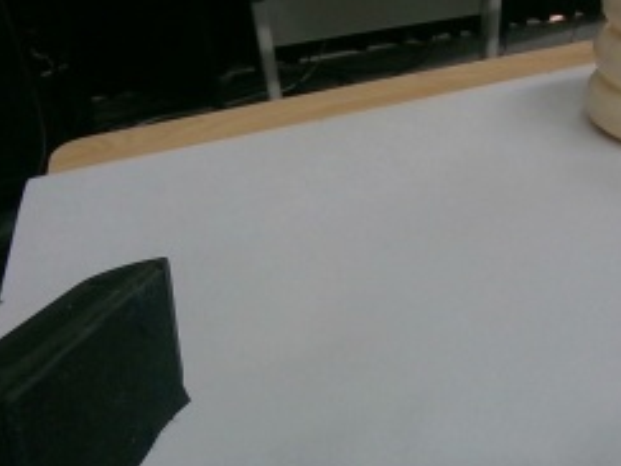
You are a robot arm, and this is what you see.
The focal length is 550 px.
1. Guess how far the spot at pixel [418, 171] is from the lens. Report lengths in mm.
345 mm, roughly.
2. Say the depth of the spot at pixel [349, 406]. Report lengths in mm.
215 mm, roughly.
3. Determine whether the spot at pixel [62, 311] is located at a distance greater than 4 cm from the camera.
yep
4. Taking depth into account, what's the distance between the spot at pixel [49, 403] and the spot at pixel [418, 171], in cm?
Roughly 30.2 cm.
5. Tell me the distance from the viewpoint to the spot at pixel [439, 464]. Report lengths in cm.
I'd estimate 18.8 cm.
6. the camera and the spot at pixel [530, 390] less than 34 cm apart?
yep
